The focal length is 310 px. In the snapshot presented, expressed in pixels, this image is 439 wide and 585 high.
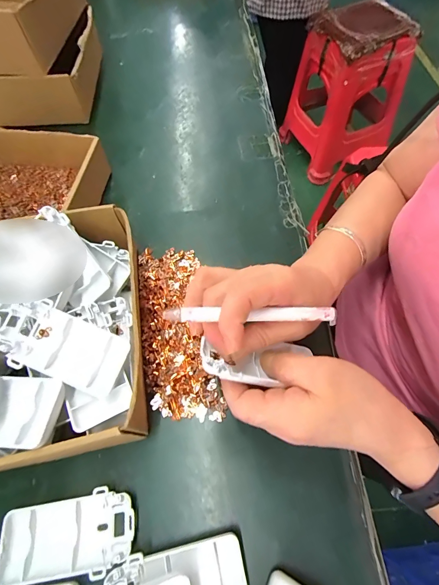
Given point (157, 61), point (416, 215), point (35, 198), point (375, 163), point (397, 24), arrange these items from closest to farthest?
1. point (416, 215)
2. point (35, 198)
3. point (157, 61)
4. point (375, 163)
5. point (397, 24)

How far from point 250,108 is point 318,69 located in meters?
0.889

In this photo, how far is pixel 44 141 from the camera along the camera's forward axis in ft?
1.266

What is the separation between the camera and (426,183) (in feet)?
0.777

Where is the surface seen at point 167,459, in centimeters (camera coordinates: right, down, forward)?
(-4.2, 13.9, 26.5)

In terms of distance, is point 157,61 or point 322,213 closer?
point 157,61

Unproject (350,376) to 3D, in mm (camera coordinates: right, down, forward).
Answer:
(85, 54, 200)

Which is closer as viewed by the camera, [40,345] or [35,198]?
[40,345]

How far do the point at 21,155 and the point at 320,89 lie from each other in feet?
4.523

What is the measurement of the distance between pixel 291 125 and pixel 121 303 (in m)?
1.428

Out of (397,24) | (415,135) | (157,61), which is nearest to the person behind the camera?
(415,135)

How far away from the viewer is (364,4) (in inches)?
39.82

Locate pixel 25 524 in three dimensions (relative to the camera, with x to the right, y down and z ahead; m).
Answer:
(-0.144, 0.173, 0.243)

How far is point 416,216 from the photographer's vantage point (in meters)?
0.250

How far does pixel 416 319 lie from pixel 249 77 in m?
0.474

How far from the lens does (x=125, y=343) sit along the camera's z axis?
23.6 centimetres

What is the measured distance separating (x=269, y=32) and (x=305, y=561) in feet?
5.563

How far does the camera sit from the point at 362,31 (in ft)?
3.177

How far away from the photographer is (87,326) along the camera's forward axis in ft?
0.785

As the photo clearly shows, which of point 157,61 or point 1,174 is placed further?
point 157,61

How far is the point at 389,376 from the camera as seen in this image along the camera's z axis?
327 millimetres

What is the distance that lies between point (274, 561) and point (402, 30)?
1384 mm

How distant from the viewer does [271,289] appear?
0.702 feet
